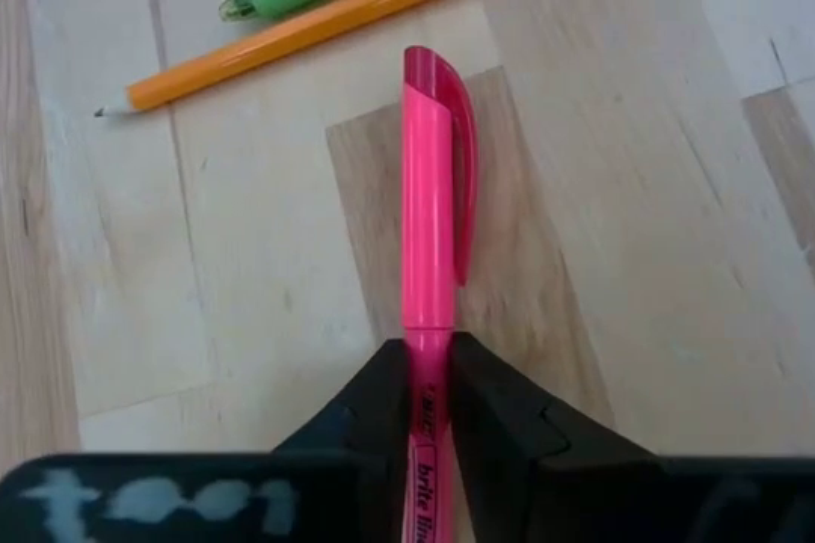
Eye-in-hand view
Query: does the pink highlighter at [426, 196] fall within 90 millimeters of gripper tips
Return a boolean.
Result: True
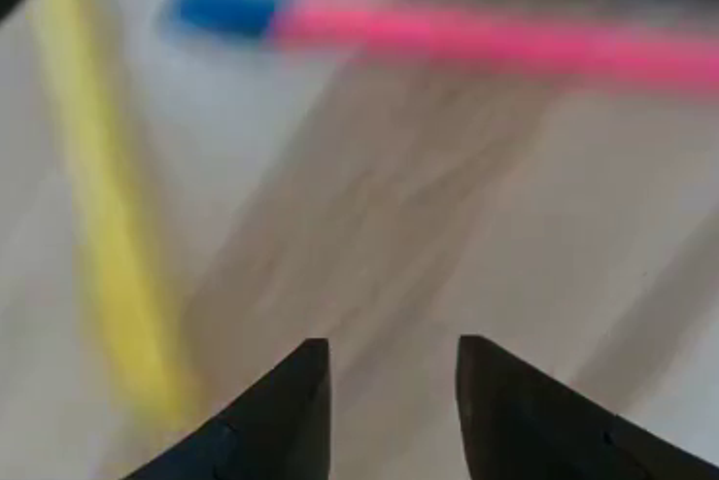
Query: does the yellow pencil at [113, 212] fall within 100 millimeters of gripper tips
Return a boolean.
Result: True
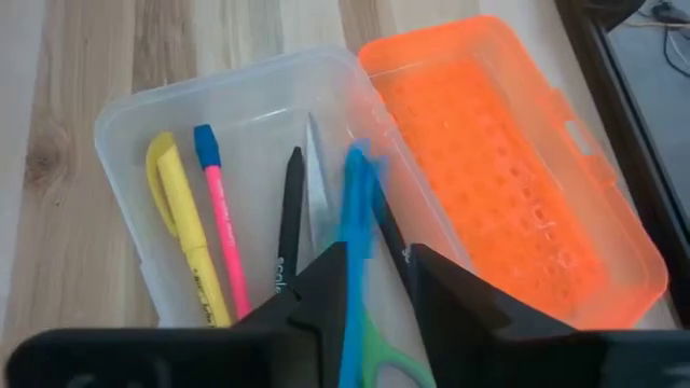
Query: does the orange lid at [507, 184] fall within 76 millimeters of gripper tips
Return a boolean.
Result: False
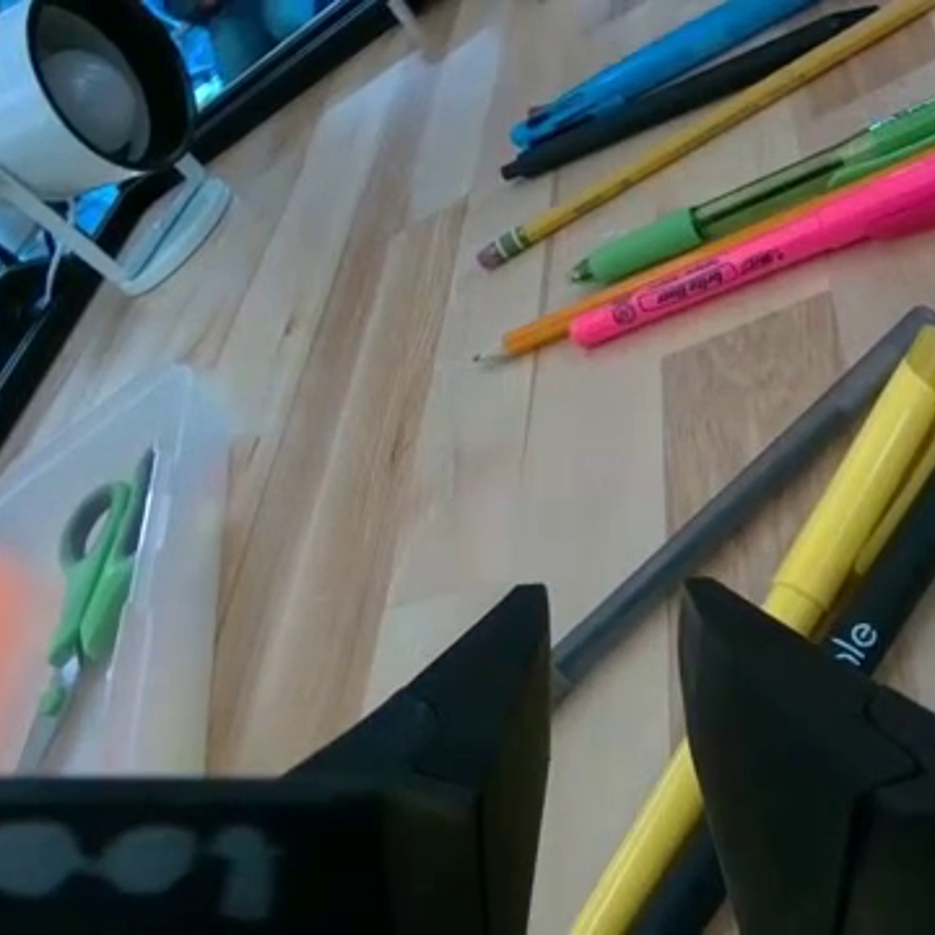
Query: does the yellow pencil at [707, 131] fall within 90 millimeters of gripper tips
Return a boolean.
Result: False
